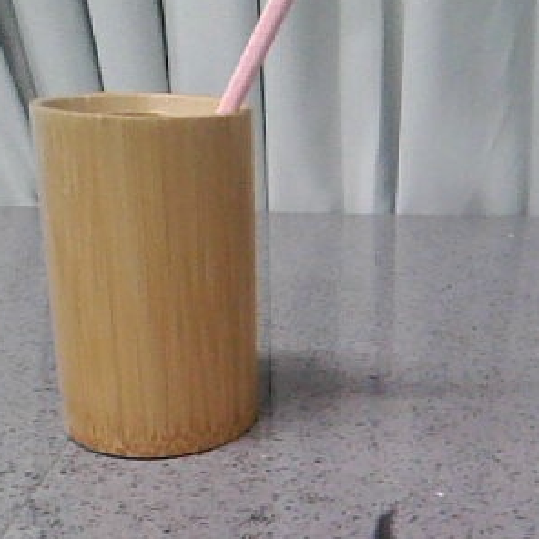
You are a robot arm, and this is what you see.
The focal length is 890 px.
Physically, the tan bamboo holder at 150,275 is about 0.150 m in length.
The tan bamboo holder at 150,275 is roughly 0.077 m across.
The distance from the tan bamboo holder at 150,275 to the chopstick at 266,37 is 0.095 m.
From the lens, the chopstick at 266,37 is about 0.321 m away.
